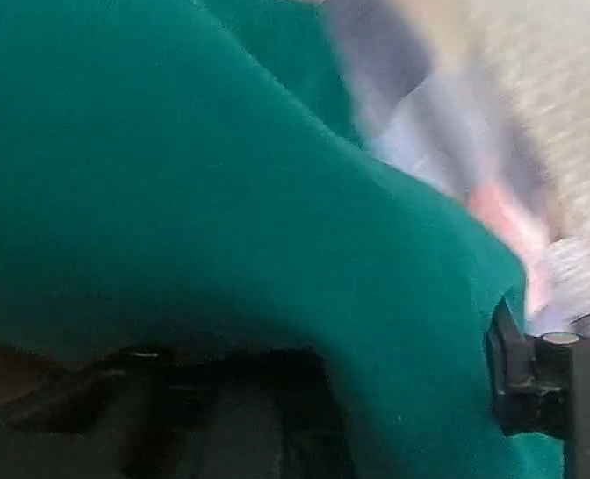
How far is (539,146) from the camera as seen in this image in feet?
4.131

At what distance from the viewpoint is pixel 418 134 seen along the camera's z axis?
34.35 inches

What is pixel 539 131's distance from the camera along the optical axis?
1242 millimetres

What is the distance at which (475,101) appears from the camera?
106.3cm

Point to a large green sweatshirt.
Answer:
(76,94)

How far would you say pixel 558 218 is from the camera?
135.2cm
